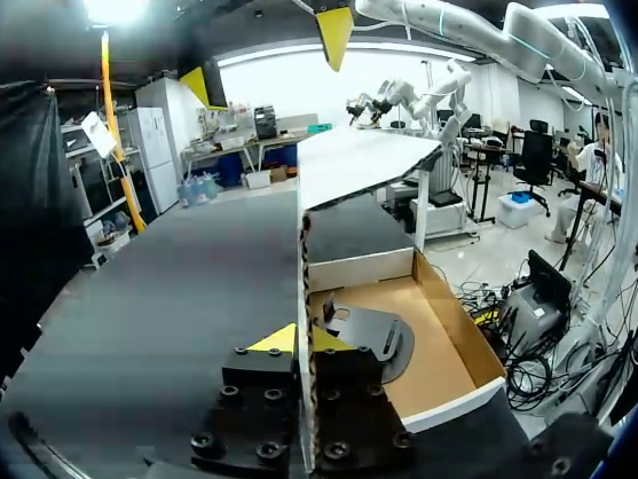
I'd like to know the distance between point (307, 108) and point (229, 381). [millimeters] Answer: 4944 mm
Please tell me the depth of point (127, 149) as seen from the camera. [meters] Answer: 2.672 m
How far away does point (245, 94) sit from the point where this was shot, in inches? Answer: 159.8 in
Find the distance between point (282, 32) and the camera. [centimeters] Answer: 318.5 cm
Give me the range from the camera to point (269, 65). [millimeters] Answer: 3822 mm
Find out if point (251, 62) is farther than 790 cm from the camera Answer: no
